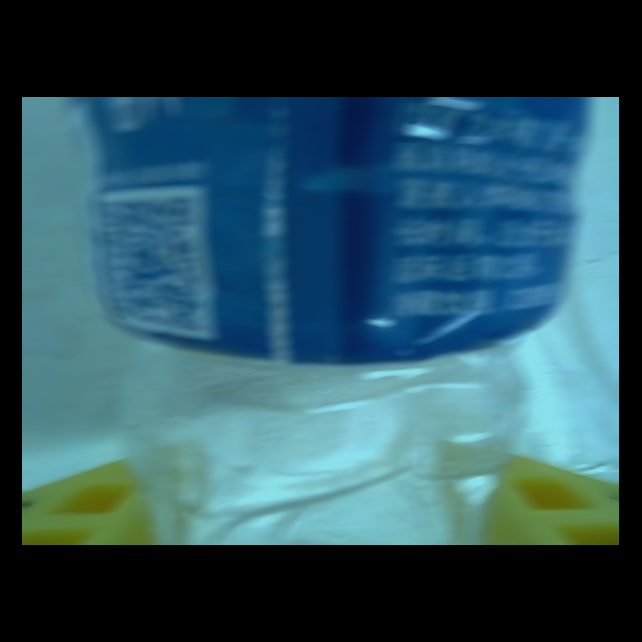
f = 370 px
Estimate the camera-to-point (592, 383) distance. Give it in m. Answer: 0.20
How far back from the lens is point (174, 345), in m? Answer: 0.13
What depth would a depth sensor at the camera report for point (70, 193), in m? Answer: 0.12
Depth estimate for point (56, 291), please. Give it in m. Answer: 0.12
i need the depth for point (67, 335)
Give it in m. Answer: 0.12
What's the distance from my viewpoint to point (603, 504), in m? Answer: 0.06
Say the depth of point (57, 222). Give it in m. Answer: 0.12
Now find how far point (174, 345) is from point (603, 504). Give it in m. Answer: 0.12
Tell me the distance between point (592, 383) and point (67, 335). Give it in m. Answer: 0.26
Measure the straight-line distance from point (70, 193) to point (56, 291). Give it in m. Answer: 0.03
